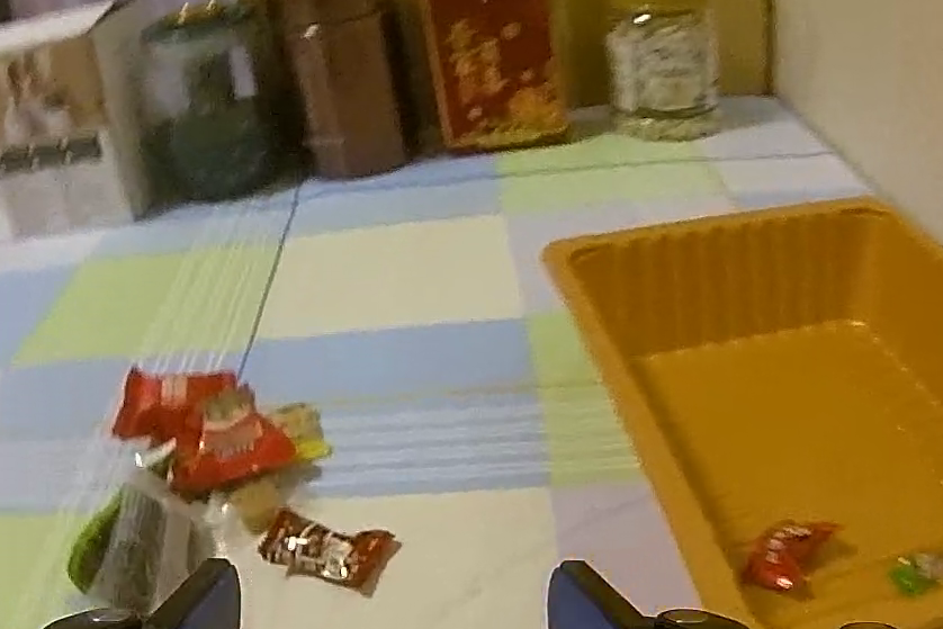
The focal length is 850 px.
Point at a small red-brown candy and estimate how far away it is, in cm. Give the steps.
Position in the image: (298, 544)
Edge pixels: (265, 535), (386, 563)
Span in pixels = sqrt((386 - 265)**2 + (563 - 535)**2) = 124 px
True span ~ 5.4 cm
Distance = focal length * true span / span in pixels = 850 * 5.4 / 124 = 37.0 cm
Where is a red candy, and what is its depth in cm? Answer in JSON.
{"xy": [780, 559], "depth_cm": 29.8}
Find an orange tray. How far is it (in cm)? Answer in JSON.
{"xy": [792, 361], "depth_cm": 41.7}
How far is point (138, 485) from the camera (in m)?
0.37
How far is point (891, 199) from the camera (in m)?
0.54
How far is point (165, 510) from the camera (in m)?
0.36
